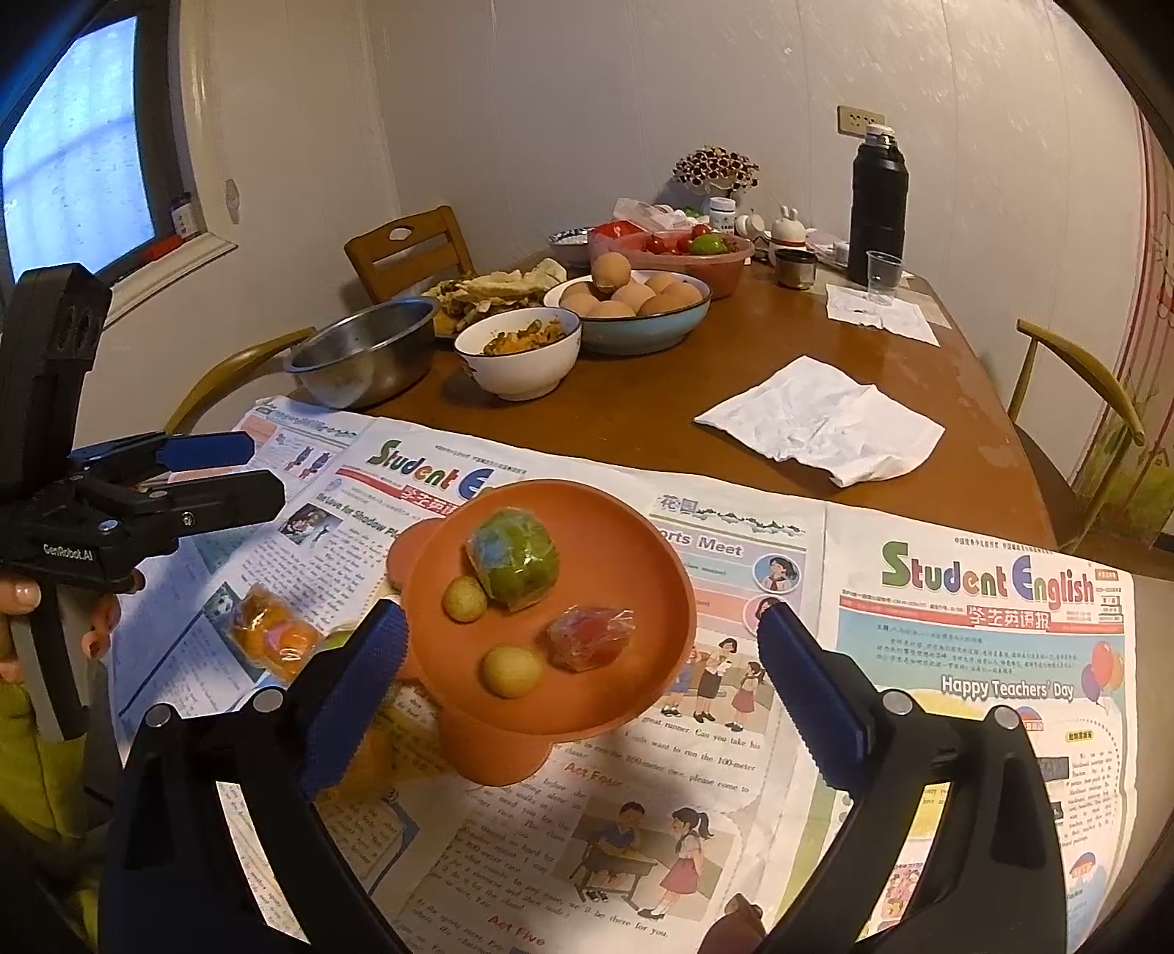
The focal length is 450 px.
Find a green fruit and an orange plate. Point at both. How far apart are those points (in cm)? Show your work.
Green fruit: at (462, 601), depth ≈ 21.4 cm
Orange plate: at (617, 561), depth ≈ 23.5 cm
Offset in the image plane ≈ 8.0 cm
Depth offset = 23.5 − 21.4 = 2.1 cm
Total distance = √(offset in the image plane² + depth offset²) = √(8.0² + 2.1²) = 8.3 cm
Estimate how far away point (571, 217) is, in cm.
108.2
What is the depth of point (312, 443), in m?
0.39
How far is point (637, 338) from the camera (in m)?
0.41
